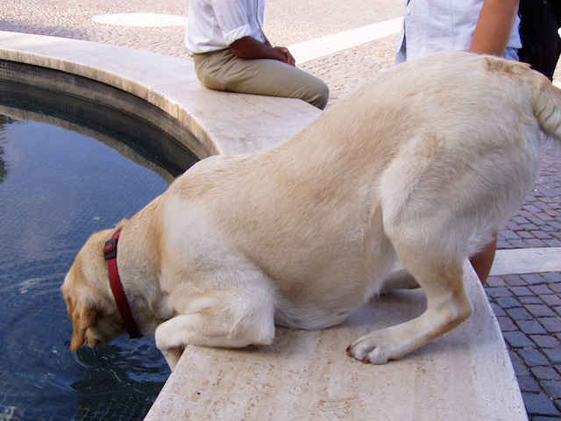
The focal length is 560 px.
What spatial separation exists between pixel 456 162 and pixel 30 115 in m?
5.79

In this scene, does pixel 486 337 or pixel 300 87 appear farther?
pixel 300 87

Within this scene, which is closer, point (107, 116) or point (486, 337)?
point (486, 337)

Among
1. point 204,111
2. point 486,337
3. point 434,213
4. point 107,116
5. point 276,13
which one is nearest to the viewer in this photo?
point 434,213

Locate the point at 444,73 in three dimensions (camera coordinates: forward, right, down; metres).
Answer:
(2.30, 0.67, -0.56)

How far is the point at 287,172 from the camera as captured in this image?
95.7 inches

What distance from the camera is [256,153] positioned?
8.77ft

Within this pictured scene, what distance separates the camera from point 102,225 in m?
4.52

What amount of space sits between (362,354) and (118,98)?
535 centimetres

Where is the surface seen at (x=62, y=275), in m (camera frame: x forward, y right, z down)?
(3.85, -1.49, 0.45)

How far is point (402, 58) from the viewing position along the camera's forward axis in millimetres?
3615

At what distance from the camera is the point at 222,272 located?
2.49 m

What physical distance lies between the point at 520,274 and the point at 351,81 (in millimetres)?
4604

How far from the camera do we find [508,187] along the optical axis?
2.27 m

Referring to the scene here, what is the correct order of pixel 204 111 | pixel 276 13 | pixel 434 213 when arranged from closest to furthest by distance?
pixel 434 213 → pixel 204 111 → pixel 276 13

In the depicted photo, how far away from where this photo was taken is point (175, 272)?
256cm

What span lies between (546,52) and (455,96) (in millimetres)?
1276

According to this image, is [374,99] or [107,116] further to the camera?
[107,116]

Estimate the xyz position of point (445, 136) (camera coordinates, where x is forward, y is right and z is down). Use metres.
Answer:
(2.21, 0.65, -0.29)

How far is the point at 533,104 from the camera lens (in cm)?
225

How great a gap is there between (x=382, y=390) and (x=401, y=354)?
0.79 feet

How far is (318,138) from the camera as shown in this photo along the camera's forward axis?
2.42 metres

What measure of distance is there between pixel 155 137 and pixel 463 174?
464cm
